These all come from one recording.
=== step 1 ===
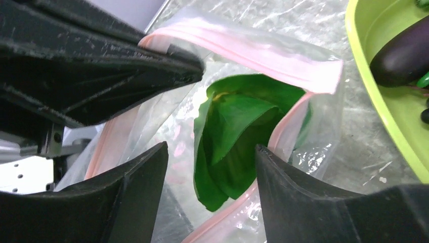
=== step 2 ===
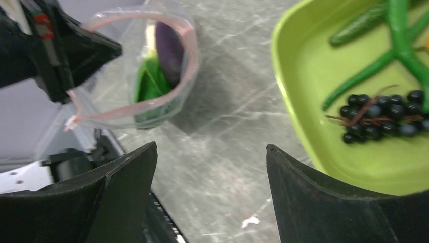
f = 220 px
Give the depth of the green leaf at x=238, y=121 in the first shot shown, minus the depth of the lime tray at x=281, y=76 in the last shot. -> -0.145 metres
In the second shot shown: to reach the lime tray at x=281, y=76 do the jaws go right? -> Yes
